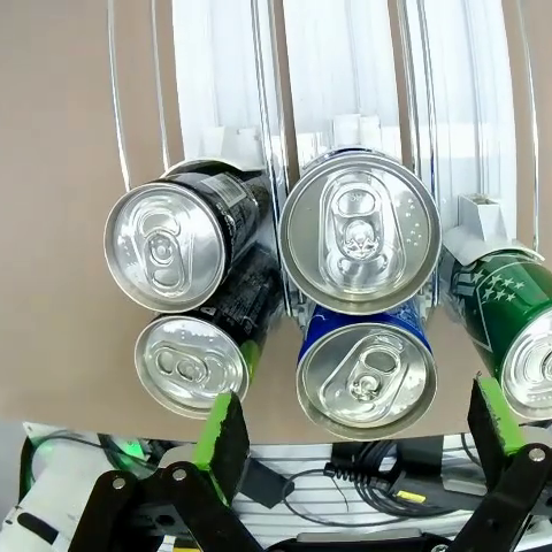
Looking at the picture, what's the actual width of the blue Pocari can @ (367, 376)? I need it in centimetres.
It's about 5cm across.
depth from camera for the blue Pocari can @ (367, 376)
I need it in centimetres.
Approximately 15cm.
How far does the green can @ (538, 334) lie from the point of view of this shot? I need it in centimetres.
Around 14cm.
